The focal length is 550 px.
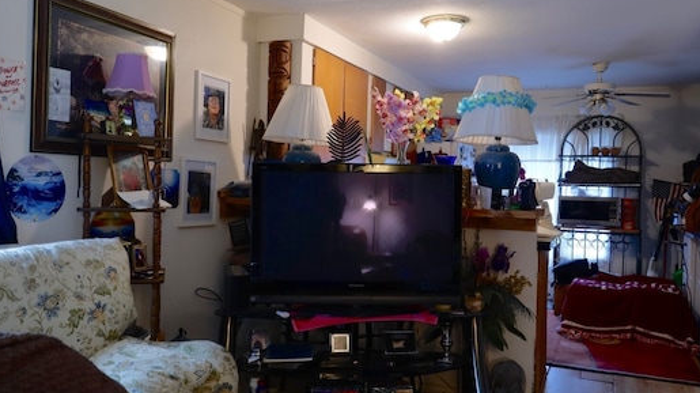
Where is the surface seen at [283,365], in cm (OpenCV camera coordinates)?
(-28, 71, 235)

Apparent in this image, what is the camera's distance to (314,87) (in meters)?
2.92

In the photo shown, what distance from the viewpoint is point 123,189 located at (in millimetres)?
2366

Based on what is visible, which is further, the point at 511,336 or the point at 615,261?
the point at 615,261

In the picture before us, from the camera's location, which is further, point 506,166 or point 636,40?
point 636,40

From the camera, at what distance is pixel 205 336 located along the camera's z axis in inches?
123

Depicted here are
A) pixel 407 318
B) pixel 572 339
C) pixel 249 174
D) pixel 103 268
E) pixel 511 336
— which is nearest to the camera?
pixel 103 268

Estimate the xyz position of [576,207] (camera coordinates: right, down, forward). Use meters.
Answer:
(2.34, 0.11, 5.65)

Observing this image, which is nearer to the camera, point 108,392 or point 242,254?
point 108,392

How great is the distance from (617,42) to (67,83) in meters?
3.56

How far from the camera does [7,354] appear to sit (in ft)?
2.68

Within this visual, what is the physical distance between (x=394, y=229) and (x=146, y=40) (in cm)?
147

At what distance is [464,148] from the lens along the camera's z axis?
234 inches

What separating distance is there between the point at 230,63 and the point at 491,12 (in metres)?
1.57

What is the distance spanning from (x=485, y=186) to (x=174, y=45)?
5.65 ft

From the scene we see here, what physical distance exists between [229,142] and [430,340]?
5.20 feet

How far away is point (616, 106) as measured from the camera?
19.0ft

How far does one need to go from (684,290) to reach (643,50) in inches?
78.6

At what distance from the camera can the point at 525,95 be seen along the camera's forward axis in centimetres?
266

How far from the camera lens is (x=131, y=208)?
2290 millimetres

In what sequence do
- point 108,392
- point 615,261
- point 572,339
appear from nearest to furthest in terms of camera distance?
1. point 108,392
2. point 572,339
3. point 615,261

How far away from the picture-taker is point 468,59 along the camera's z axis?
456 centimetres

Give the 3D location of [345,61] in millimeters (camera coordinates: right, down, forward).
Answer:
(-28, -976, 4004)
